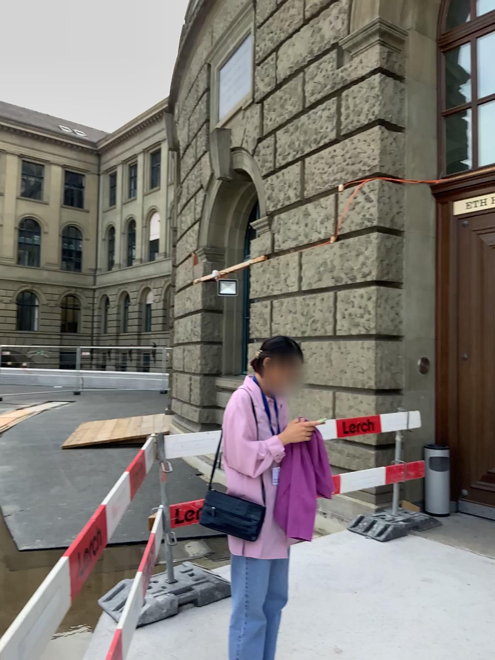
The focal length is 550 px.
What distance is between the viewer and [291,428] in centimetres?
239

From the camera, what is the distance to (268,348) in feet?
7.90

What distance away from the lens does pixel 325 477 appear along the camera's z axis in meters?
2.53

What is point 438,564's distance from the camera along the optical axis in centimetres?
397

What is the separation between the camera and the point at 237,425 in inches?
92.4

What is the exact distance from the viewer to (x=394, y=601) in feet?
11.1

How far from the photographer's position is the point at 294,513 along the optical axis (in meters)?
2.35

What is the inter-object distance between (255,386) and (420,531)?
2977mm

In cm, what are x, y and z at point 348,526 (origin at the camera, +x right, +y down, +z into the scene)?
(86, 171, 475)

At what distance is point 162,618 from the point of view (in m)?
3.17

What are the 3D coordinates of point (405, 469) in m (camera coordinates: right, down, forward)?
(1.36, 1.23, 4.78)

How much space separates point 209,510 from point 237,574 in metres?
0.33

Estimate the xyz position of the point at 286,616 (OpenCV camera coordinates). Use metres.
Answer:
(0.22, 1.66, 3.16)

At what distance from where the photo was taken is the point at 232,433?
234cm
